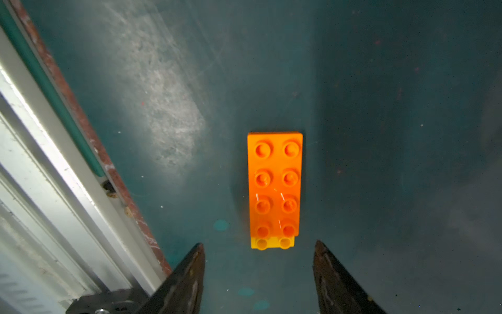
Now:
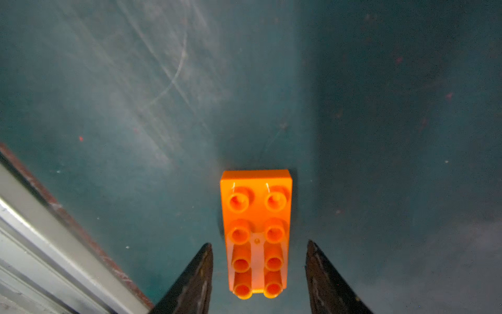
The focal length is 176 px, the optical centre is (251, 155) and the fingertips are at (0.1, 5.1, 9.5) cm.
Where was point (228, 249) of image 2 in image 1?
[251, 196]
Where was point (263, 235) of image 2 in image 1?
[280, 182]
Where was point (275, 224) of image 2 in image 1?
[290, 170]
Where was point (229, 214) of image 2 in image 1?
[254, 161]
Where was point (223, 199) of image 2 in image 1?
[249, 150]
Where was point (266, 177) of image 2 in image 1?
[282, 133]
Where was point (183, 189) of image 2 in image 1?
[214, 149]
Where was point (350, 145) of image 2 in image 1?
[346, 110]
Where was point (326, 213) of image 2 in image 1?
[330, 173]
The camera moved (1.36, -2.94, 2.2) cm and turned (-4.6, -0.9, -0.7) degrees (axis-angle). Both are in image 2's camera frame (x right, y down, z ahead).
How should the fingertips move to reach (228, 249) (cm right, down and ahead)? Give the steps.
Same point in image 1: (251, 196)
Lens distortion: small
With the camera's turn undone = (251, 196) rotated by (4.6, 0.9, 0.7) degrees = (253, 181)
Parallax in y = 181 - 249 = -68 px
Pixels from centre = 181 - 155 = 26 px
Depth = (focal length * move down - pixels from centre * move ahead) / parallax = (176 * (-2.94) - 26 * 2.2) / (-68) = (-517.44 - 57.2) / (-68) = -574.64 / (-68) = 8.5 cm
Right of the camera ≈ -1.1 cm
Down from the camera ≈ 4.2 cm
Offset = (right, down, depth) - fingertips = (-1.1, 4.2, 8.5) - (0.1, 5.1, 9.5) = (-1.2, -0.9, -1.0) cm
Between the fingers? maybe
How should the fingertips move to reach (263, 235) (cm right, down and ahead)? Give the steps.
Same point in image 1: (280, 182)
Lens distortion: small
With the camera's turn undone = (280, 182) rotated by (4.6, 0.9, 0.7) degrees = (282, 168)
Parallax in y = 168 - 235 = -67 px
Pixels from centre = 168 - 155 = 13 px
Depth = (focal length * move down - pixels from centre * move ahead) / parallax = (176 * (-2.94) - 13 * 2.2) / (-67) = (-517.44 - 28.6) / (-67) = -546.04 / (-67) = 8.1 cm
Right of the camera ≈ 0.6 cm
Down from the camera ≈ 3.5 cm
Offset = (right, down, depth) - fingertips = (0.6, 3.5, 8.1) - (0.1, 5.1, 9.5) = (0.5, -1.6, -1.4) cm
Between the fingers? no
